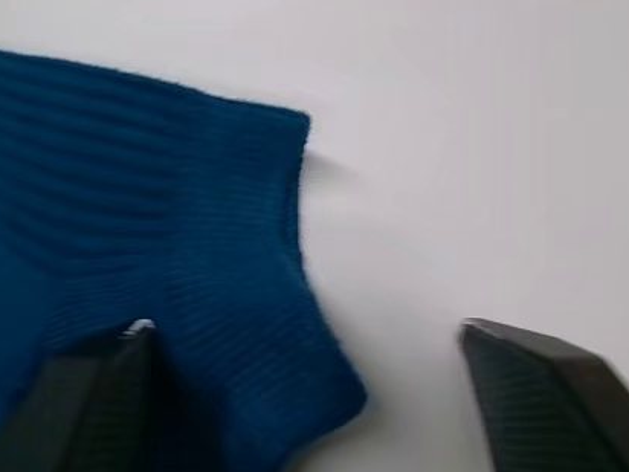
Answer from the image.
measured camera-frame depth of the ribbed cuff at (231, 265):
0.096 m.
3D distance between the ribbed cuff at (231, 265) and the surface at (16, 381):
0.040 m.
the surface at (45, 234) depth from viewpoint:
0.102 m.
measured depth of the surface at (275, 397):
0.090 m.
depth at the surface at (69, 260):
0.101 m.
